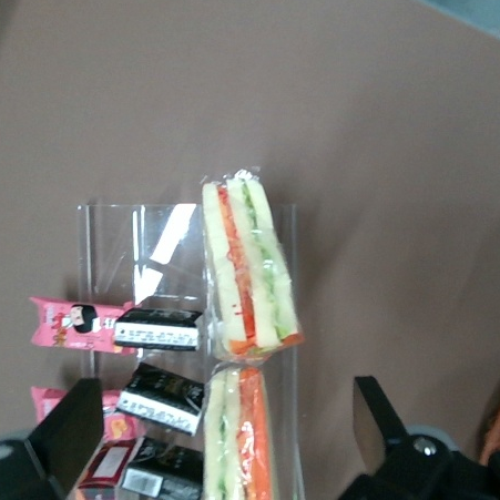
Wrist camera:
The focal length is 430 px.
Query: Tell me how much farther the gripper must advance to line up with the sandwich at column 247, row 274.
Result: 0.132 metres
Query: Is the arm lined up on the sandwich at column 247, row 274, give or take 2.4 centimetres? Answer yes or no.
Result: Yes
